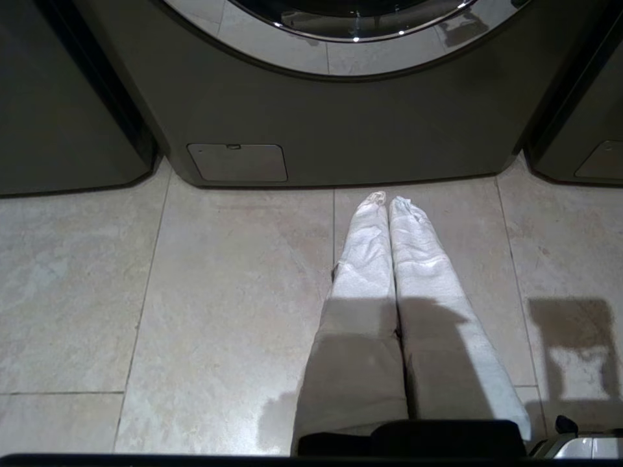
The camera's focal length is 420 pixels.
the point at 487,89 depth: 61.8cm.
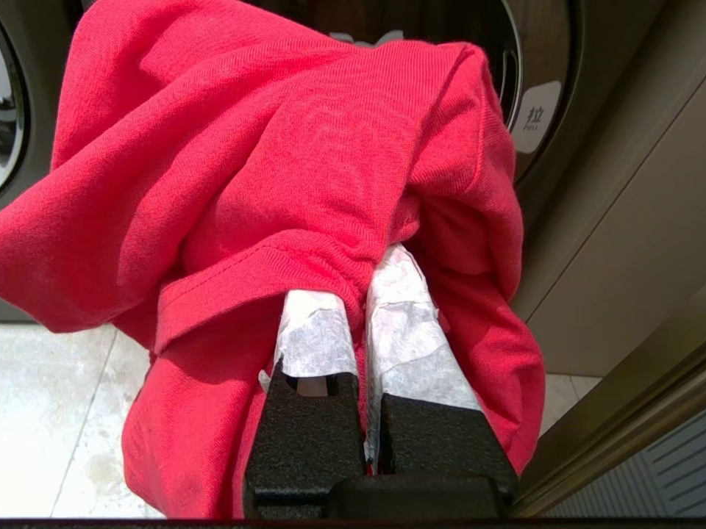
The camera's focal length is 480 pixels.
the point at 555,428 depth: 62.3cm.
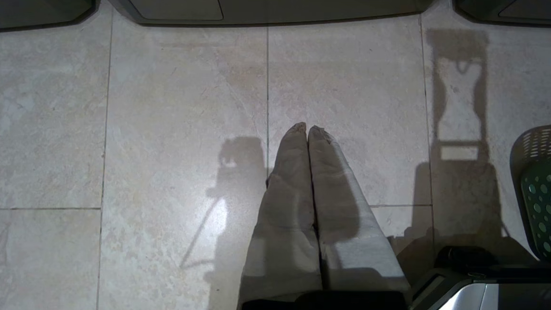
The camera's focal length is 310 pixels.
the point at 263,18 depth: 62.9cm.
